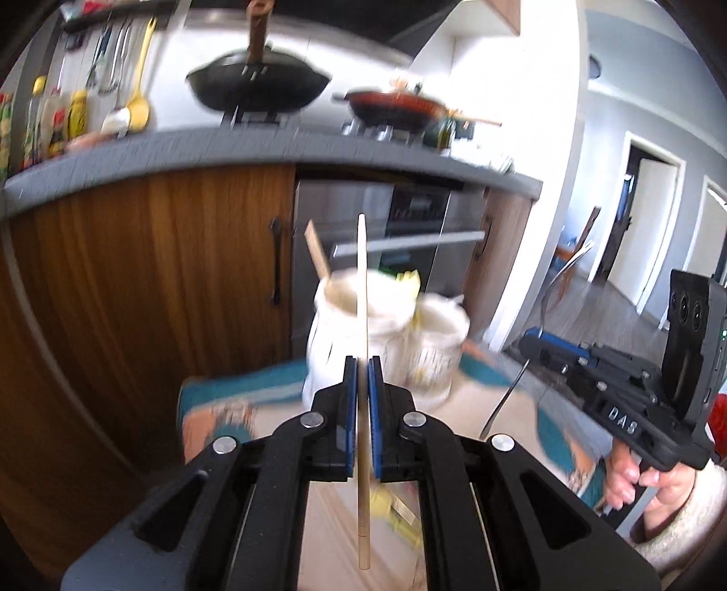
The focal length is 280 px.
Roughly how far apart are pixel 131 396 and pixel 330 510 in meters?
0.419

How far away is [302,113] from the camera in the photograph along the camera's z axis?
2.673ft

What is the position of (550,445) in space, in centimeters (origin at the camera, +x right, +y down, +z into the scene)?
(25.2, 19.5, 26.9)

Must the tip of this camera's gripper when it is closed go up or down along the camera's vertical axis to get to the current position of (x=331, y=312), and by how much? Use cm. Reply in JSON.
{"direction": "up", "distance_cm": 2.4}

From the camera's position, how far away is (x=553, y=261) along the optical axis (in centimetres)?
279.0

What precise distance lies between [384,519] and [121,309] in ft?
1.410

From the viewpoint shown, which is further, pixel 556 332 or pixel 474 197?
pixel 556 332

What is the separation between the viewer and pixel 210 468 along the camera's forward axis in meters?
0.056

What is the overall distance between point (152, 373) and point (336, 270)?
1.295 feet

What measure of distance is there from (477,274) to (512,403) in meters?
0.654

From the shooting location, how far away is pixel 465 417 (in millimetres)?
315

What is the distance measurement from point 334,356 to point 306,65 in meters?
0.571

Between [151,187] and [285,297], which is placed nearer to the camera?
[151,187]

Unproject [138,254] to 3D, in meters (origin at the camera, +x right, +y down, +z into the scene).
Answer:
(-0.302, -0.060, 0.289)

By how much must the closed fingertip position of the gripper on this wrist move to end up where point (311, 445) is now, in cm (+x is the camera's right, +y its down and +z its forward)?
(-1.4, 0.8, -5.8)

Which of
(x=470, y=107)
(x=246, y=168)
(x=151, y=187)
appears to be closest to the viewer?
(x=151, y=187)

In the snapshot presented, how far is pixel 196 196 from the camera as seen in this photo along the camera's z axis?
1.015 feet

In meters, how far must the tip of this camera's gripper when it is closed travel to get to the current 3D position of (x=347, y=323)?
0.079

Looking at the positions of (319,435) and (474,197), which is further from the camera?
(474,197)

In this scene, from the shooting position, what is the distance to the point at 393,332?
218mm

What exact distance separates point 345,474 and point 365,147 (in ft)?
1.438

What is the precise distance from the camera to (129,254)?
280mm

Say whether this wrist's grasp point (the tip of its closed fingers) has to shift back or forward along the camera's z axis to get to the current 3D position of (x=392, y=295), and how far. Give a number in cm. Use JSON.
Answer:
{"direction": "forward", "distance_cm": 11.8}

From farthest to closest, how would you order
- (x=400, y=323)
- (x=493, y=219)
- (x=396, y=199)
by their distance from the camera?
(x=493, y=219)
(x=396, y=199)
(x=400, y=323)

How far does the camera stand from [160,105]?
515 mm

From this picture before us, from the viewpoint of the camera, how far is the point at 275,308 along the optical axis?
48.1cm

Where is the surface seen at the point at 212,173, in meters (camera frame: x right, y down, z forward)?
(-0.195, -0.165, 0.308)
